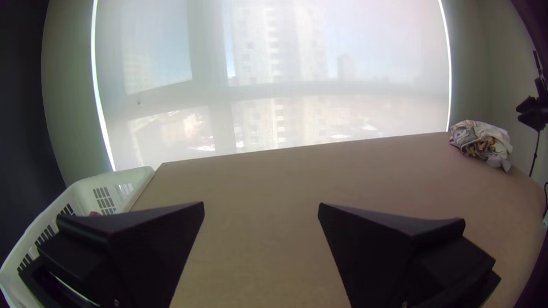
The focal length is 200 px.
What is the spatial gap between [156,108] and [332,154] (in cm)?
66.1

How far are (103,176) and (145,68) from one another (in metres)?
0.44

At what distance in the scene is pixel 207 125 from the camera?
0.74 metres

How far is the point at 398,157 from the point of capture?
40.5cm

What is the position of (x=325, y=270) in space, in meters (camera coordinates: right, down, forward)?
(0.070, 0.122, 0.178)

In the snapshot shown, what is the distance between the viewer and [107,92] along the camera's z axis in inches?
25.10

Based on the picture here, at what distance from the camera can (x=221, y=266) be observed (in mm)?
195

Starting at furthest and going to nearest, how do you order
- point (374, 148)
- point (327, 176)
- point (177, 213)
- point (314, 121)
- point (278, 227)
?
point (314, 121) > point (374, 148) > point (327, 176) > point (278, 227) > point (177, 213)

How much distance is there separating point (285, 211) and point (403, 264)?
0.24 meters

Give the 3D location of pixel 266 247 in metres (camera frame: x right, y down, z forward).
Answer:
(0.007, 0.108, 0.219)

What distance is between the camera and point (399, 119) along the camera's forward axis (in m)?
0.78

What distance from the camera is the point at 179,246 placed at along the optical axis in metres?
0.08

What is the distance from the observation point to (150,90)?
66.0cm

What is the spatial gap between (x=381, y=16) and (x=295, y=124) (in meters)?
0.66

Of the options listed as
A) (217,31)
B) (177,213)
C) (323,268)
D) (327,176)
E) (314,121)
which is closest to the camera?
(177,213)

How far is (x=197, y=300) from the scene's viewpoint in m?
0.15

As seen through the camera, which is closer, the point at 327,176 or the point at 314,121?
the point at 327,176

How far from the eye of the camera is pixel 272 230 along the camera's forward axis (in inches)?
9.76

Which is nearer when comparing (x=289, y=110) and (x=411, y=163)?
(x=411, y=163)

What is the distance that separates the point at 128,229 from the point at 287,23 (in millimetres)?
778

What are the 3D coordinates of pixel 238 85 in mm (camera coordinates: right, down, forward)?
(-78, -267, 690)

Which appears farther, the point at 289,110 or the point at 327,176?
the point at 289,110

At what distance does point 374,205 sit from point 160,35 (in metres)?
0.85
